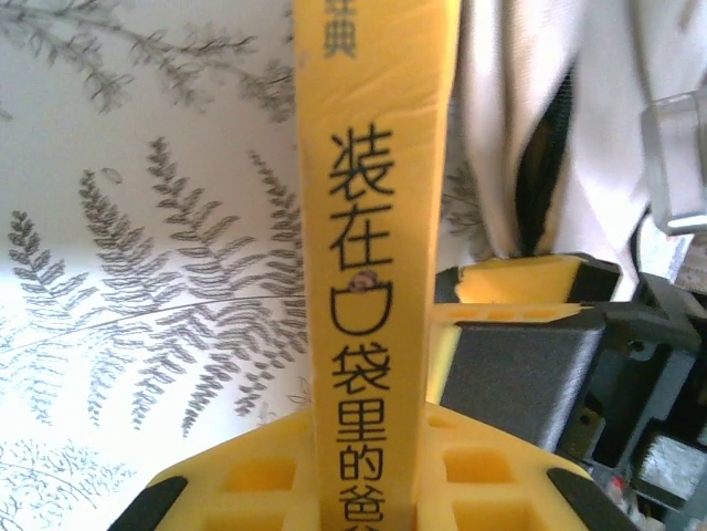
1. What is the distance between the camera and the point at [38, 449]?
0.121 meters.
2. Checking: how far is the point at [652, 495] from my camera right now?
0.112 meters.
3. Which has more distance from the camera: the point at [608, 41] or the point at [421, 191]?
The point at [608, 41].
